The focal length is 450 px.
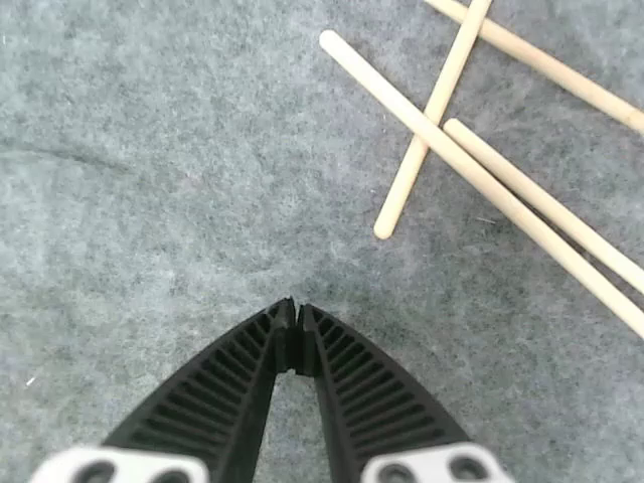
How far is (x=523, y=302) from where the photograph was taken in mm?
141

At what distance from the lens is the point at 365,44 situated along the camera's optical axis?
0.149 metres

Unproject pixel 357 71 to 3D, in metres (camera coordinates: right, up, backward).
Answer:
(0.008, 0.055, -0.146)

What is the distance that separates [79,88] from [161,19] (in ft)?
0.110

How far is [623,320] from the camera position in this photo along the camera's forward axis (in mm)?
141

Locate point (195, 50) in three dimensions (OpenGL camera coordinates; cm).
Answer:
(-4.4, 6.1, -14.6)

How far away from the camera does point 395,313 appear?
13.9 cm

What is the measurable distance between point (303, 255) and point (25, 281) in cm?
8.2

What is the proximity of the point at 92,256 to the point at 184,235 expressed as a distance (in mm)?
28

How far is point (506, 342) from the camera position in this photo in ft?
0.458

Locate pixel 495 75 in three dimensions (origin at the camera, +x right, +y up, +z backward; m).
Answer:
(0.053, 0.054, -0.149)

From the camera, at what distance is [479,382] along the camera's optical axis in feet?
0.453

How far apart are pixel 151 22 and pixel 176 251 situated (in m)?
0.074

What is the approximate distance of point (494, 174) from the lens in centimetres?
14.5

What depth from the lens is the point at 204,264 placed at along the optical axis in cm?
13.8

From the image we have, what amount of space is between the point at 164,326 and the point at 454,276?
8.9cm

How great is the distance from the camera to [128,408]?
13.3 centimetres

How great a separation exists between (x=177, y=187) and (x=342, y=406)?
0.085m
